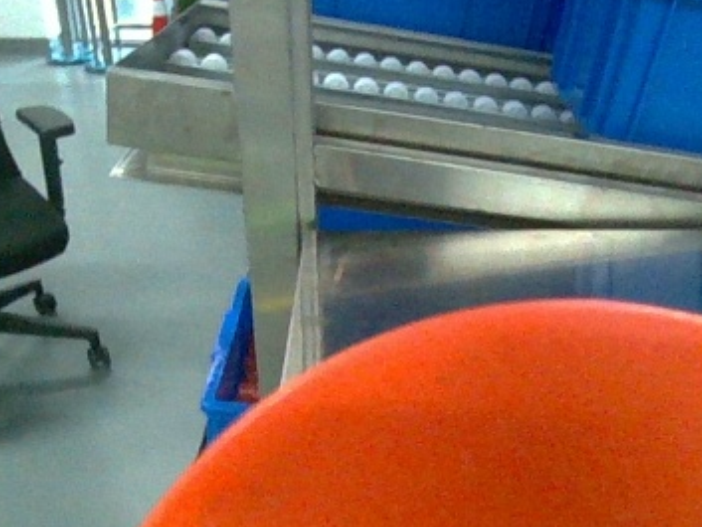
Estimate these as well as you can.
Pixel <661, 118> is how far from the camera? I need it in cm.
81.1

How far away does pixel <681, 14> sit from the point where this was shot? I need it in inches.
30.2

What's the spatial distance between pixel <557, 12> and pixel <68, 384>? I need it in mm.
1385

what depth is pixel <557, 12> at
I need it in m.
1.229

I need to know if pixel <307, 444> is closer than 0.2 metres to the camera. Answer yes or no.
yes

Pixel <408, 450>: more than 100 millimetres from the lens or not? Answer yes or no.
no

